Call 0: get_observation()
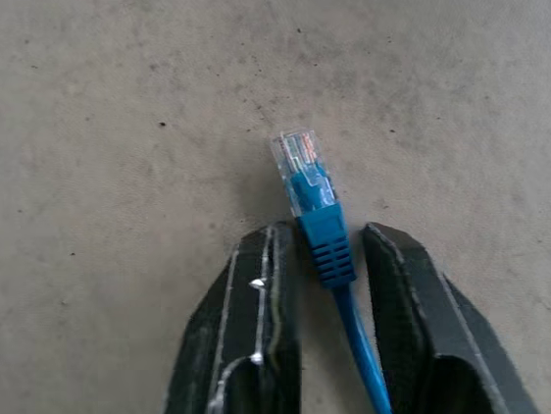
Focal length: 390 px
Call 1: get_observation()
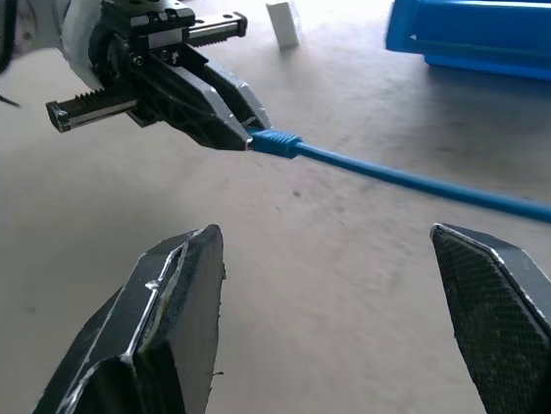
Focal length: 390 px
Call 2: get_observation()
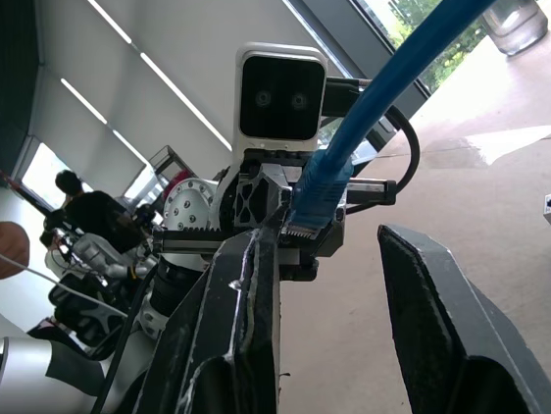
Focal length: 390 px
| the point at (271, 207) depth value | 15.2 cm |
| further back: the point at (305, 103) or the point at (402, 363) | the point at (305, 103) |
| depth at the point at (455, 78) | 66.5 cm |
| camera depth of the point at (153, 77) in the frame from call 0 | 11.6 cm |
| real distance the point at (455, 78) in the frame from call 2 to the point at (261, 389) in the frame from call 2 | 72.7 cm |
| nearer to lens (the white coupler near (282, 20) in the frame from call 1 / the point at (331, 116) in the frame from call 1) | the point at (331, 116) in the frame from call 1 |
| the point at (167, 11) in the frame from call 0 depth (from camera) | 11.9 cm |
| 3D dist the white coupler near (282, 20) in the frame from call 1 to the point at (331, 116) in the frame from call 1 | 10.8 cm |
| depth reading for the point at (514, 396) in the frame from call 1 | 6.6 cm |
